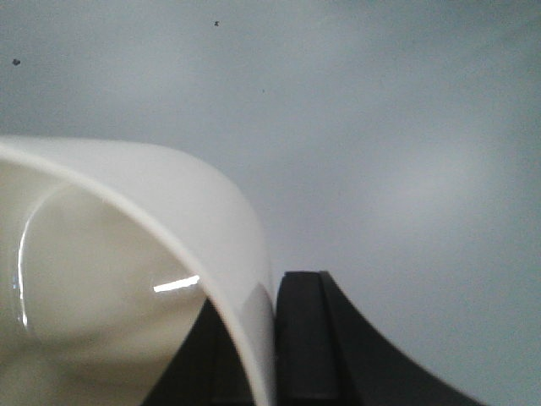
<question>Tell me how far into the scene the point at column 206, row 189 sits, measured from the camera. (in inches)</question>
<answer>5.2</answer>
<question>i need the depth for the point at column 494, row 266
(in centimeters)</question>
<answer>112.2</answer>
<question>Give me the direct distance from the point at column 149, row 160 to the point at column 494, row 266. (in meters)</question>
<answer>1.203</answer>
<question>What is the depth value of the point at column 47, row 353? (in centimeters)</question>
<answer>15.2</answer>
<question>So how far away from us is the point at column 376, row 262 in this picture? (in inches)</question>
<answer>41.6</answer>
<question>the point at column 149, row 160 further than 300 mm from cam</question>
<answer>no</answer>
